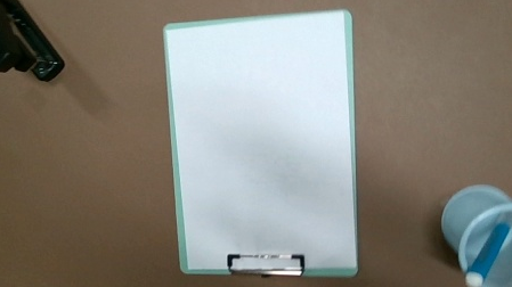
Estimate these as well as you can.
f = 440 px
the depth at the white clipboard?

52.4 cm.

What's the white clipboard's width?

22.1 cm.

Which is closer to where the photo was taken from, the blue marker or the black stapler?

The blue marker.

